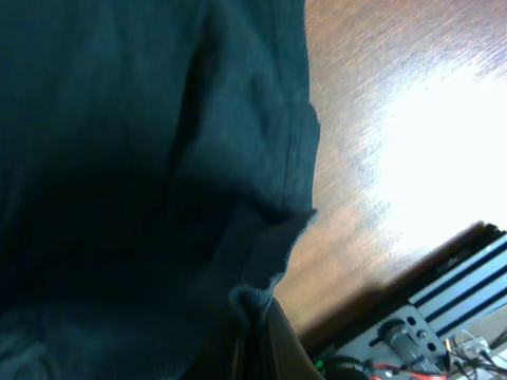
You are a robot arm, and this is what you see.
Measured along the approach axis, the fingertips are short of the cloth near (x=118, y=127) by 0.19 m.
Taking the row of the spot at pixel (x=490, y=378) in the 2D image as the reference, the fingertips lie above it.
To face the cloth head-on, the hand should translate 0.10 m left and 0.00 m up.
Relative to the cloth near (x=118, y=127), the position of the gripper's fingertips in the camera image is lower.
